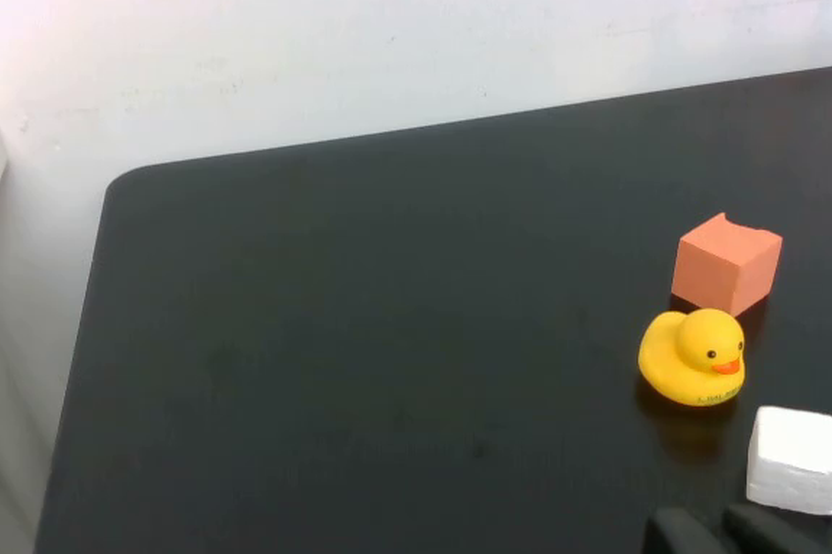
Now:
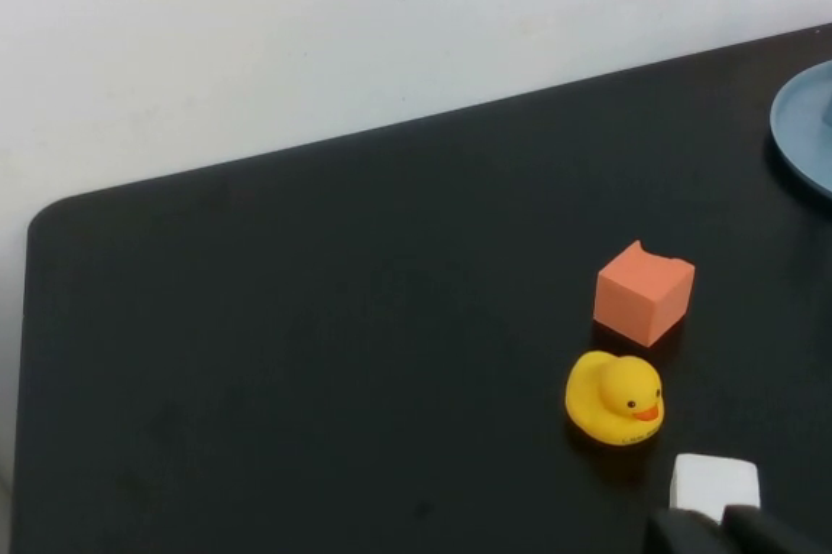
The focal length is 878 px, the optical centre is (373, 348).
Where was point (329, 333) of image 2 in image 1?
[394, 290]
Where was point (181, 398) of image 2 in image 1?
[240, 337]
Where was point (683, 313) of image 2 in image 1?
[768, 290]
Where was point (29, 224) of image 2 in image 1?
[107, 187]
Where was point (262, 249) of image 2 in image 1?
[333, 216]
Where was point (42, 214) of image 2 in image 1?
[121, 179]
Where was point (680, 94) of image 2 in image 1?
[768, 107]
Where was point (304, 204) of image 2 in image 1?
[378, 181]
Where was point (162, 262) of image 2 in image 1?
[233, 221]
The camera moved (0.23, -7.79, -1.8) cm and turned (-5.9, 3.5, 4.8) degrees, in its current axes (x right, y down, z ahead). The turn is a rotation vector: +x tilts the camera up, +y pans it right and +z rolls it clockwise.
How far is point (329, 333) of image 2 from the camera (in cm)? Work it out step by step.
In image 1: (394, 290)
Lens distortion: small
Without the rotation = (394, 290) rotated by (5.9, -3.5, -4.8) degrees = (331, 199)
Shift in y = 199 - 333 = -134 px
Pixels from centre = 199 - 348 = -149 px
Depth = (focal length · move down - pixels from centre · move ahead) / shift = (878 · (-7.79) - (-149) · (-1.8)) / (-134) = (-6839.62 - 268.2) / (-134) = -7107.82 / (-134) = 53.0 cm
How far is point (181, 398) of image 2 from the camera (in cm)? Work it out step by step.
In image 1: (240, 337)
Lens distortion: small
Without the rotation = (240, 337) rotated by (5.9, -3.5, -4.8) degrees = (179, 259)
Shift in y = 259 - 398 = -139 px
Pixels from centre = 259 - 348 = -89 px
Depth = (focal length · move down - pixels from centre · move ahead) / shift = (878 · (-7.79) - (-89) · (-1.8)) / (-139) = (-6839.62 - 160.2) / (-139) = -6999.82 / (-139) = 50.4 cm
